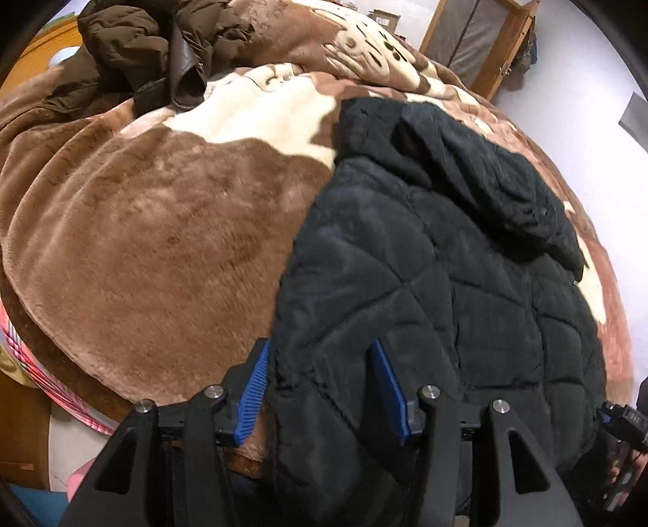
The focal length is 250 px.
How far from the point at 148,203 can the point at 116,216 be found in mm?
35

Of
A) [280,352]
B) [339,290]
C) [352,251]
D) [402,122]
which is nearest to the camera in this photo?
[280,352]

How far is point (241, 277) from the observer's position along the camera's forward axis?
0.506 feet

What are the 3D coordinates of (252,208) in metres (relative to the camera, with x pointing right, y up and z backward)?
(-0.060, 0.062, -0.209)

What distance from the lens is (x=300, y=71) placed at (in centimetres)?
44.8

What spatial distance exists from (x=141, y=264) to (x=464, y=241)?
0.281 meters

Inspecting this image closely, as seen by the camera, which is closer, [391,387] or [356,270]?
[391,387]

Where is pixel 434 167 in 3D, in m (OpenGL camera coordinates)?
(0.133, 0.128, -0.245)

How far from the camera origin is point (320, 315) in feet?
0.380

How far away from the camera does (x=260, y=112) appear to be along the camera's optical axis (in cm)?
30.2

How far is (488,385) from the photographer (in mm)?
142

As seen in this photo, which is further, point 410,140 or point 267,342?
point 410,140

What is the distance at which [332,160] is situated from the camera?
282 mm

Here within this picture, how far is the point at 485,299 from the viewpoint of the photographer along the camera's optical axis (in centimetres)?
18.0

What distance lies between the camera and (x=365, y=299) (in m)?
0.127

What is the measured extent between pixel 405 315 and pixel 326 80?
1.882ft

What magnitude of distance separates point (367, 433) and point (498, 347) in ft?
0.469

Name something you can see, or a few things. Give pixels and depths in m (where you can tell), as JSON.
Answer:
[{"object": "orange wooden headboard", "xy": [37, 61]}, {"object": "black quilted jacket", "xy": [425, 284], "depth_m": 0.157}, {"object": "brown puffer coat", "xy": [134, 45]}, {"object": "plush blanket", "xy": [154, 227], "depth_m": 0.169}, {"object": "hood", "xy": [478, 170], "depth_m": 0.225}]
